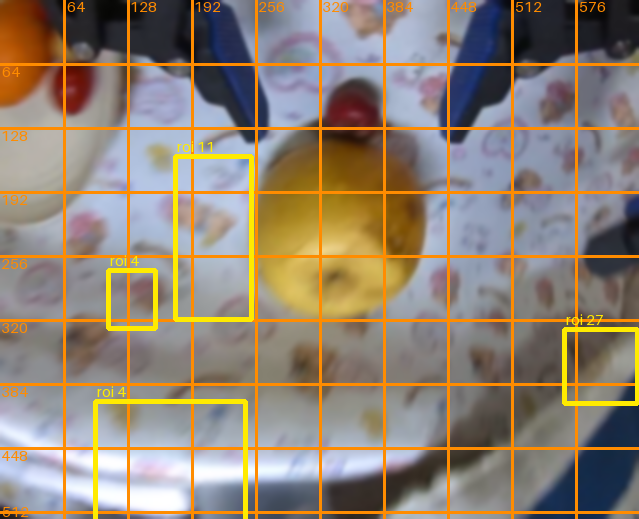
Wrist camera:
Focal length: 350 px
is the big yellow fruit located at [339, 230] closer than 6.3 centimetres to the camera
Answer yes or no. no
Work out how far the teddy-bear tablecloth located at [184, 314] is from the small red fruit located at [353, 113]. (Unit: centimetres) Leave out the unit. 14.2
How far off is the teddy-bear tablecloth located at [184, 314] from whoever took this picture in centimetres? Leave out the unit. 19.1
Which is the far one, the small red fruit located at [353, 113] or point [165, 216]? point [165, 216]
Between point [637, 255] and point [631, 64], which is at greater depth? point [631, 64]
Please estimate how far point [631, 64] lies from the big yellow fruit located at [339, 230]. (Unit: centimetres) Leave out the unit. 23.6
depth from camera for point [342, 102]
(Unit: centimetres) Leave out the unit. 14.7
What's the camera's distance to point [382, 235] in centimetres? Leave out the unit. 14.0
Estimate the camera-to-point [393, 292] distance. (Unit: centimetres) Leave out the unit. 15.6
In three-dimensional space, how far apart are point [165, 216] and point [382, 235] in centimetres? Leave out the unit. 13.7
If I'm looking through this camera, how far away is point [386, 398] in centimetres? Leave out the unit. 19.2
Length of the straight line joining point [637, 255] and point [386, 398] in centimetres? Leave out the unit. 15.3
